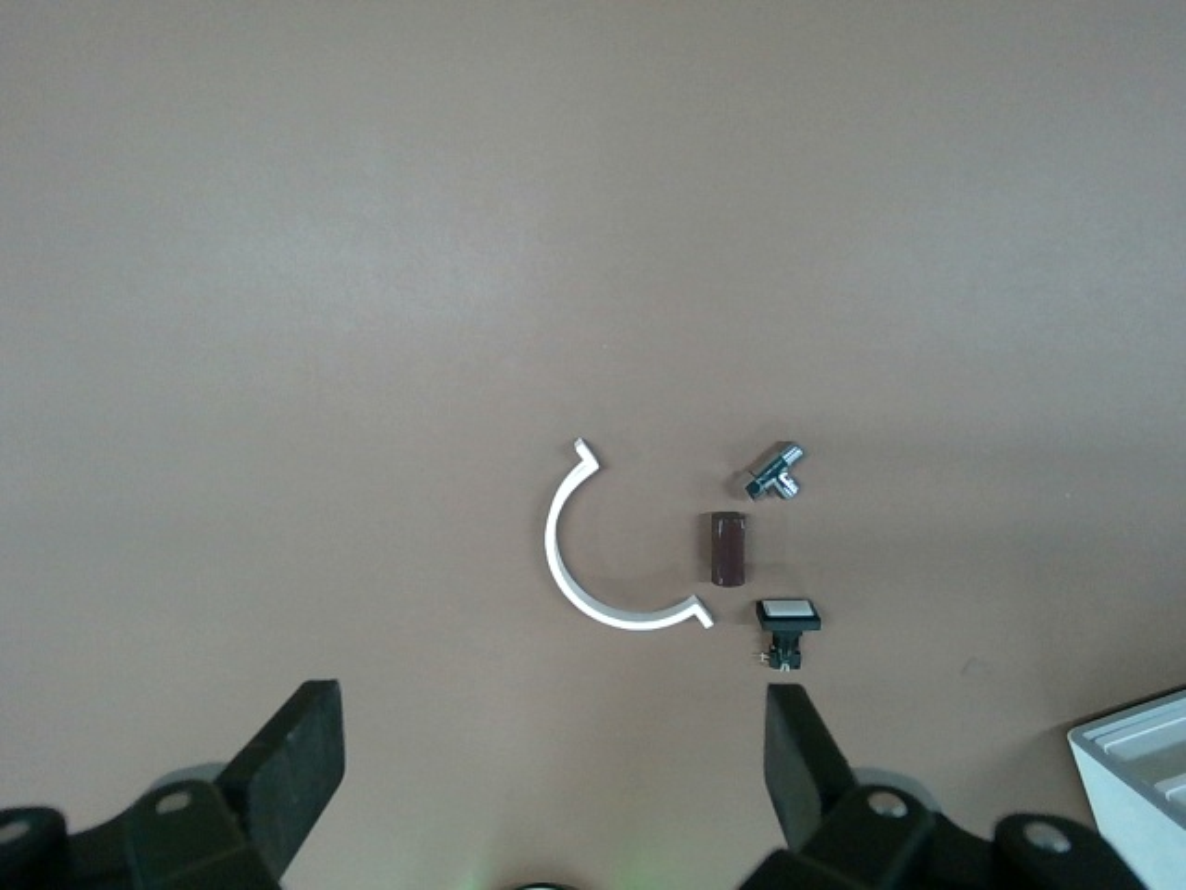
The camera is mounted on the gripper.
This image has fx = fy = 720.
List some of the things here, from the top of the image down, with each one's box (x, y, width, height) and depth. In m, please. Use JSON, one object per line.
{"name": "white curved plastic strip", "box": [545, 438, 168, 192], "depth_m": 0.635}
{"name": "dark brown cylinder", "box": [710, 512, 37, 76], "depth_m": 0.613}
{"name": "black plastic mount", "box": [756, 599, 65, 72], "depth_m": 0.619}

